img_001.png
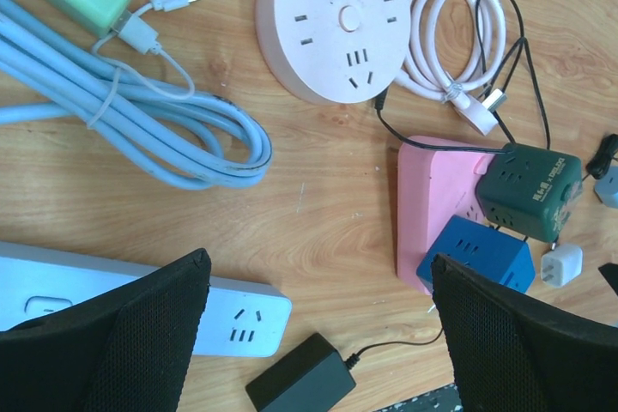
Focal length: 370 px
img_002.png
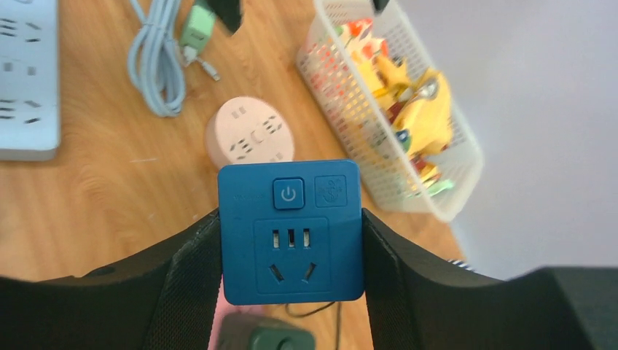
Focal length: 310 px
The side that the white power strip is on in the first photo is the left.
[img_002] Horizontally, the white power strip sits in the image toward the left.
